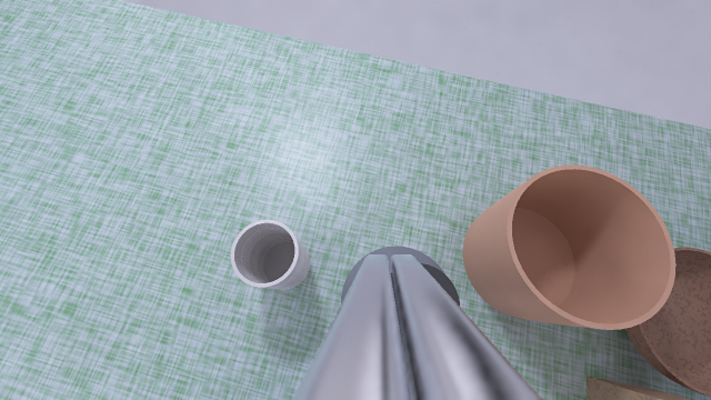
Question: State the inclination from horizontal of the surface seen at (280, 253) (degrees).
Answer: 0

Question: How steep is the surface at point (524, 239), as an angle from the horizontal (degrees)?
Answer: 0

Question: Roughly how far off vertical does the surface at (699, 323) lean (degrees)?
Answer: 90

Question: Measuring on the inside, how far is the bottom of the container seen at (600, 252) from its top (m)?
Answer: 0.091

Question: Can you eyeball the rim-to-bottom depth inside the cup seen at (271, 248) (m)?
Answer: 0.073

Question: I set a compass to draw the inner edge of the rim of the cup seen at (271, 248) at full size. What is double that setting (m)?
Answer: 0.044

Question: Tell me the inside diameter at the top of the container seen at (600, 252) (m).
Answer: 0.105

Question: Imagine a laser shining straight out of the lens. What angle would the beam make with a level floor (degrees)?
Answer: 72

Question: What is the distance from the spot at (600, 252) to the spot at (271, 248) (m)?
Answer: 0.292

